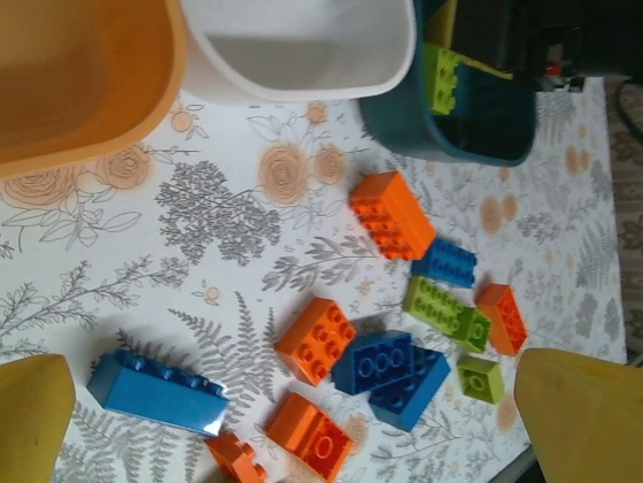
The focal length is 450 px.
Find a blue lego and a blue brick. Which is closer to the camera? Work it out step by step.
Blue lego: pixel (132, 384), depth: about 20.5 cm
Blue brick: pixel (400, 403), depth: about 31.9 cm
Depths: 20.5 < 31.9
Answer: blue lego
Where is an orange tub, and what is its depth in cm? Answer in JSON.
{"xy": [49, 39], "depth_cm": 21.6}
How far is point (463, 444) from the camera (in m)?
0.410
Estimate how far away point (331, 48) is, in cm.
32.2
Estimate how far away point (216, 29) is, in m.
0.272
